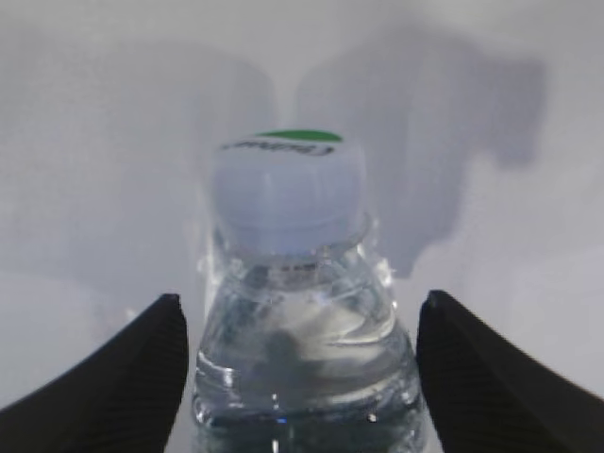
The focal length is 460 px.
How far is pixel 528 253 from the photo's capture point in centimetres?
13.7

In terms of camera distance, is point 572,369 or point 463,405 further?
point 572,369

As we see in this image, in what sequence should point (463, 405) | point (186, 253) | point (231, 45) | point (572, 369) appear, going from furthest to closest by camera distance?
point (572, 369) → point (186, 253) → point (231, 45) → point (463, 405)

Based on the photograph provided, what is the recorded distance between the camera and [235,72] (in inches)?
4.51

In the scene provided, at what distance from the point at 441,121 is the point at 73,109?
94mm

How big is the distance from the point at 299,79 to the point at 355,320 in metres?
0.066

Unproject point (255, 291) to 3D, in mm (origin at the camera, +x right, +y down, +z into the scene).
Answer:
(-13, 22, 124)

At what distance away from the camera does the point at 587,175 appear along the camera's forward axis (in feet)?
0.420

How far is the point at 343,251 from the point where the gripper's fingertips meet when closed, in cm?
1.9

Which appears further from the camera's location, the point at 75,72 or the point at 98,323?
the point at 98,323

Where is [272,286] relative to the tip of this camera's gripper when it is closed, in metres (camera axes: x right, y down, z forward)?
(-0.007, -0.005, 0.002)

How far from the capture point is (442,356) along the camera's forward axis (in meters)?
0.101

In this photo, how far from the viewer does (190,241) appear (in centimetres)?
13.3

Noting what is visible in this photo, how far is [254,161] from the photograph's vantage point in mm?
114

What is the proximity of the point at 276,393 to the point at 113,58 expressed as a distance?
0.296ft

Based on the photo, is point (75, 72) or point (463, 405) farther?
point (75, 72)

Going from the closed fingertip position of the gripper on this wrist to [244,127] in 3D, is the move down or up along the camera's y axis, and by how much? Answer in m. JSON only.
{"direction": "up", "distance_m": 0.046}

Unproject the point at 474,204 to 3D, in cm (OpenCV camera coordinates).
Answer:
(4.8, -0.1, 13.1)

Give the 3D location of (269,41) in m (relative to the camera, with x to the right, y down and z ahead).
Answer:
(-0.008, -0.040, 0.112)

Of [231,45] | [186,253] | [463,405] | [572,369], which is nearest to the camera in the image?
[463,405]

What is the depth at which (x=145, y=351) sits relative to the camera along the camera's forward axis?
0.298ft

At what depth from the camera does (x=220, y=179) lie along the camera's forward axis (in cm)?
11.8

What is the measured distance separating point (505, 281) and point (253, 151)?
0.282ft

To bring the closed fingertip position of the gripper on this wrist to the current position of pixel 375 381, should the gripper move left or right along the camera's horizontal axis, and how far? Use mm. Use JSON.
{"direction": "right", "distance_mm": 20}

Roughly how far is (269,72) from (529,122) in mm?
69

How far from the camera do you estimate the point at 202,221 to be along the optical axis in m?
0.130

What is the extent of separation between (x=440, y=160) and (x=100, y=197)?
9.3cm
